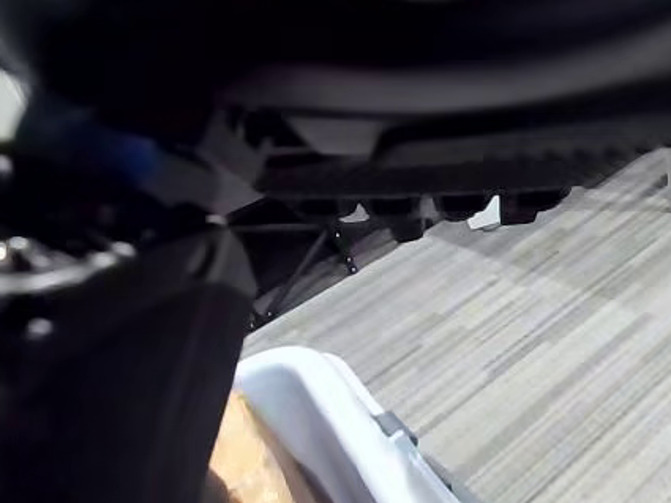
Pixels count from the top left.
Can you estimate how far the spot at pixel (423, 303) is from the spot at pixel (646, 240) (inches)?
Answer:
About 22.3 in.
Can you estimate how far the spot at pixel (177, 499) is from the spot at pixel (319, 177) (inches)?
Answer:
About 2.0 in.
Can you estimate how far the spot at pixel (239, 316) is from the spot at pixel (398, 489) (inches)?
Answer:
About 5.0 in.
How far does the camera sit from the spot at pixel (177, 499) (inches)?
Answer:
About 2.6 in.
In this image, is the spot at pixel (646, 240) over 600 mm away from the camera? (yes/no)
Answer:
Yes.
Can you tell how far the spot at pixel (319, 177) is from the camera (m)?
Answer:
About 0.071 m.
